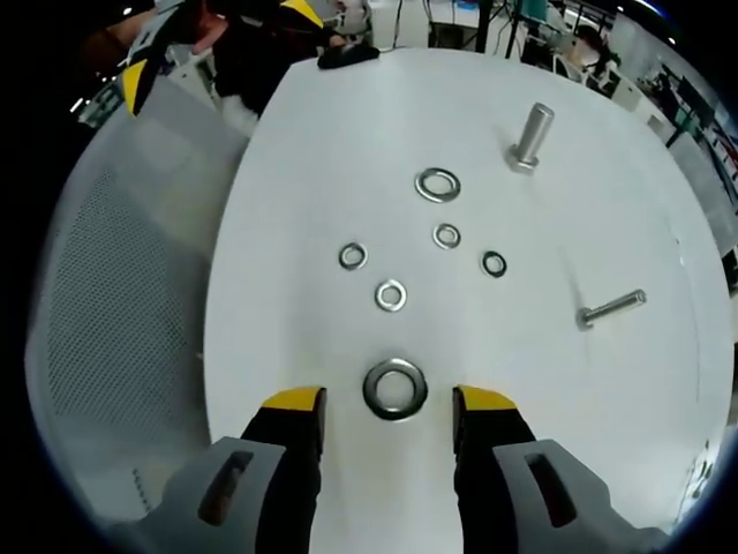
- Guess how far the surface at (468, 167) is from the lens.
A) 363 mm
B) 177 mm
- B
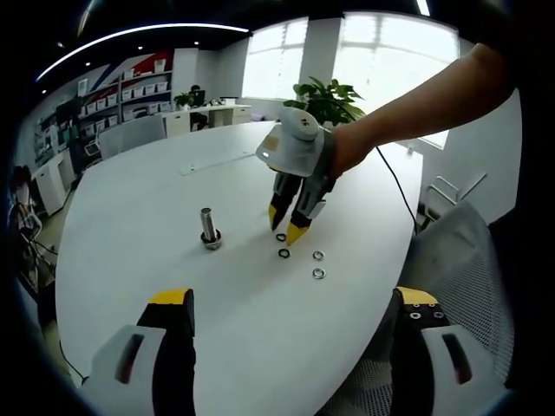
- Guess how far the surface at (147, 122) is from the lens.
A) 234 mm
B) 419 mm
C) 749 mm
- C
